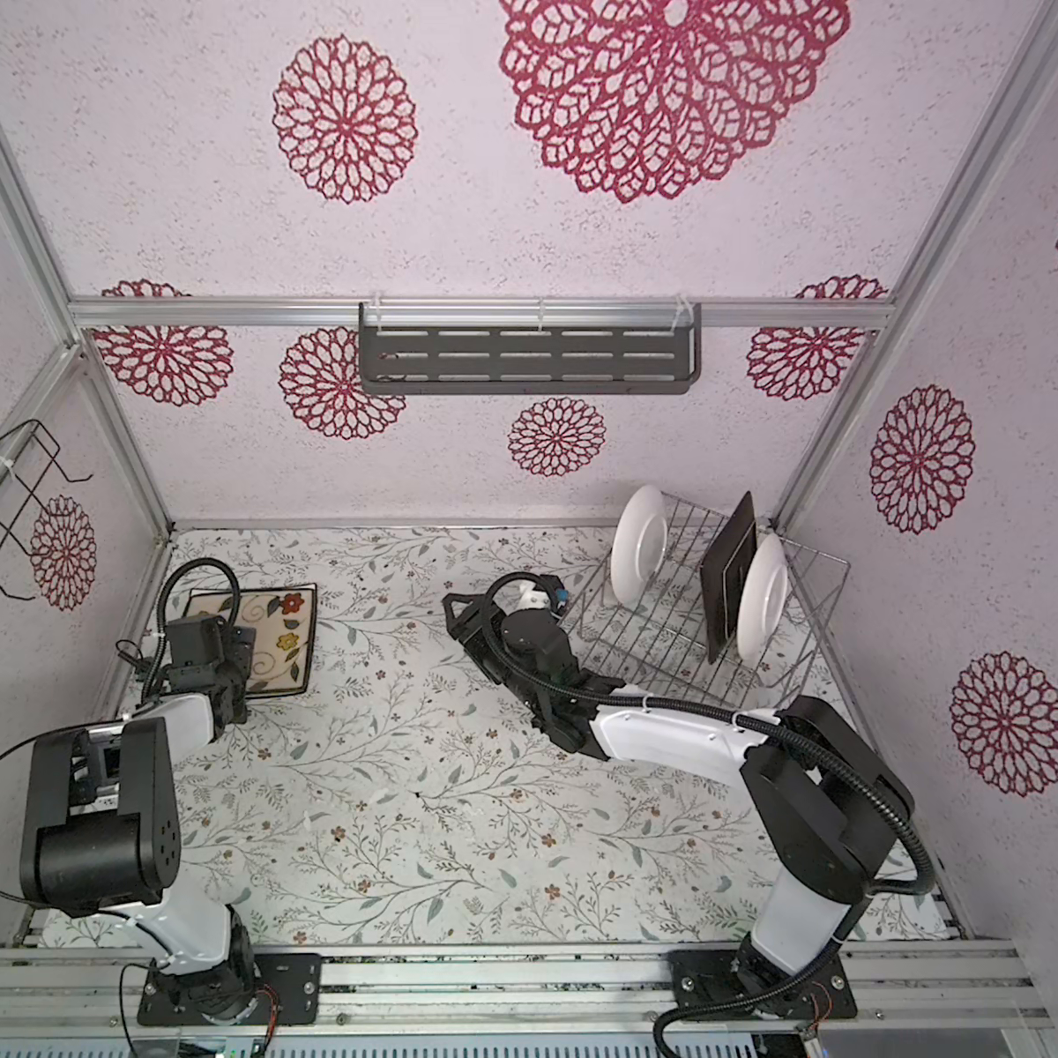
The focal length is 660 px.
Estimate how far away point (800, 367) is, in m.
1.042
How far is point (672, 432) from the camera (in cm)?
113.7
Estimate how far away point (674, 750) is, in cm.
58.2
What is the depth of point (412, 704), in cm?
100.1
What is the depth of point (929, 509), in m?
0.924
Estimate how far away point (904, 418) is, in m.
0.968
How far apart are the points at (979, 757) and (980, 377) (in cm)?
48.3
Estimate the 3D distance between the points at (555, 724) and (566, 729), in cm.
1.4
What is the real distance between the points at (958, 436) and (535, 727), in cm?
69.8
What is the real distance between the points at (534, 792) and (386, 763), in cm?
21.3
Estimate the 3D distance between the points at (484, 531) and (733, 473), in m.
0.469
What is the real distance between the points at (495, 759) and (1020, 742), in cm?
63.7
